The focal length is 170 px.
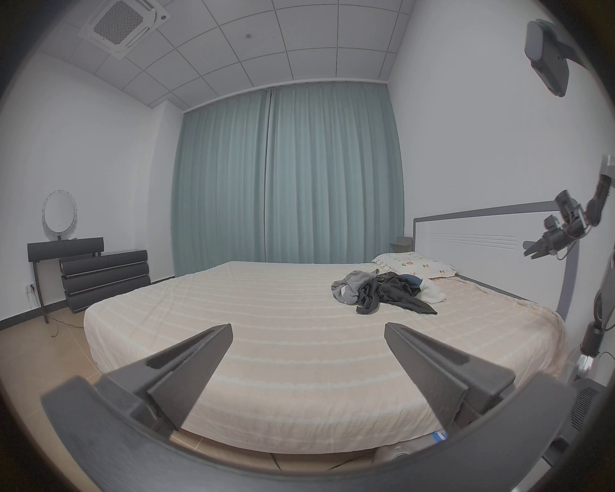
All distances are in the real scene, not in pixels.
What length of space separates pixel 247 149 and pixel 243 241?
4.032 ft

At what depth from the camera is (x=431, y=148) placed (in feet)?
3.69

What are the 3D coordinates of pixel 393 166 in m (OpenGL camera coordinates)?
(1.064, 0.980, -1.782)

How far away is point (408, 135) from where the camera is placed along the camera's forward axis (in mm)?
1464

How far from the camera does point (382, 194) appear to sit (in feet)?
5.99

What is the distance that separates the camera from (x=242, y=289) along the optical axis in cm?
85.8

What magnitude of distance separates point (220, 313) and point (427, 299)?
88.2 cm

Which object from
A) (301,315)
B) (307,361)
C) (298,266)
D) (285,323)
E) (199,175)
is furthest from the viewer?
(199,175)

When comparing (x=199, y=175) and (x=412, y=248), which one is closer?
(x=412, y=248)

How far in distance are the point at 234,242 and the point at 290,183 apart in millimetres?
1025

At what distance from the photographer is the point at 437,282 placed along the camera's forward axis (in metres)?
0.85

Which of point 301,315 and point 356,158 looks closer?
point 301,315

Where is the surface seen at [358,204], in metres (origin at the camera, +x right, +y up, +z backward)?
(0.603, 0.482, -1.853)

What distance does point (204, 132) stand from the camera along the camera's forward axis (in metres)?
1.99

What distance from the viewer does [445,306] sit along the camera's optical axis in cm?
55.2

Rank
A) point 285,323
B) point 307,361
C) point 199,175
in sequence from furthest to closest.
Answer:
point 199,175 > point 285,323 > point 307,361

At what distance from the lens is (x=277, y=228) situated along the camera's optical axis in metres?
1.97

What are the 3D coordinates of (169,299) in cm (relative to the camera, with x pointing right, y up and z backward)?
(-66.3, -25.8, -63.5)

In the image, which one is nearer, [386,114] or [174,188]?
[386,114]

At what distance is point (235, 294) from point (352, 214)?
5.023 ft

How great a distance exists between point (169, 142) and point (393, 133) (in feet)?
10.81

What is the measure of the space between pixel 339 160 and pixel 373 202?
646mm

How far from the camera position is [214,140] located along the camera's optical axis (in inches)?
77.71
